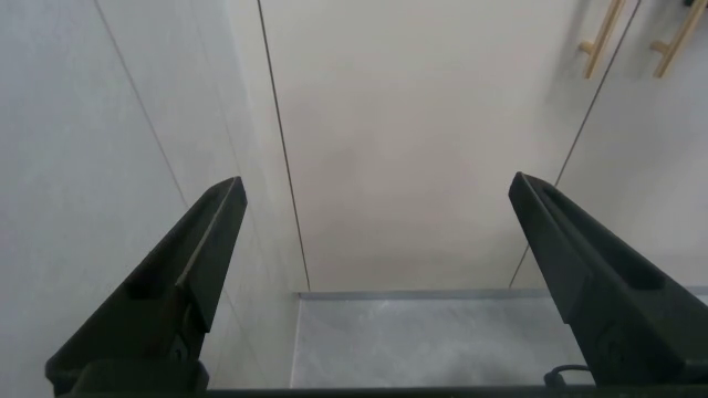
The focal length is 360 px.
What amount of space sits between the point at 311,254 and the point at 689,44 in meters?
0.620

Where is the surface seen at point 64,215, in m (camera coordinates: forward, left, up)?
(0.178, 0.144, -0.005)

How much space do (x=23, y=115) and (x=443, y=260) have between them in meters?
0.642

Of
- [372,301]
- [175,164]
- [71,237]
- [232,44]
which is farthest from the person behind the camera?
[372,301]

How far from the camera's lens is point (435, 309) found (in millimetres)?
773

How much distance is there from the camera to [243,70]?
0.452 metres

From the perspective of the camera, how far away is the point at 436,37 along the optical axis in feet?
1.363

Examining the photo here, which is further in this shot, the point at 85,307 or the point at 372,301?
the point at 372,301

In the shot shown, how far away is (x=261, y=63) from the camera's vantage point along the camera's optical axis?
0.445 metres

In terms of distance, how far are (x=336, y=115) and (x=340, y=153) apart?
0.202 ft

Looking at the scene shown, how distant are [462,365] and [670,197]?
1.525 feet

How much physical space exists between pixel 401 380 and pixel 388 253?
0.797 ft

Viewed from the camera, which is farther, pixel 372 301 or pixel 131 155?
pixel 372 301

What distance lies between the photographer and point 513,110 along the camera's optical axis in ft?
1.560

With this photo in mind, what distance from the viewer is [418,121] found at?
49.0 cm

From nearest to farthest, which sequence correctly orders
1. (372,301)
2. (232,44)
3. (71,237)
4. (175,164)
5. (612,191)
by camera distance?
(71,237), (175,164), (232,44), (612,191), (372,301)

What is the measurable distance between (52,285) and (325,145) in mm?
389

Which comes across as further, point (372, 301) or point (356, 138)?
point (372, 301)

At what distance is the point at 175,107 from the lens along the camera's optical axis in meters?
0.290

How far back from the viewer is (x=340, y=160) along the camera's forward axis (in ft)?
1.770

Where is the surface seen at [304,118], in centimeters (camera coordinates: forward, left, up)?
(49.4, 6.4, 11.8)

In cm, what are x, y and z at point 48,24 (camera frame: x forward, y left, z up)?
(17.1, 14.6, 8.7)

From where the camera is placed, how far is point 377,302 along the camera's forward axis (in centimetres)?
78.0
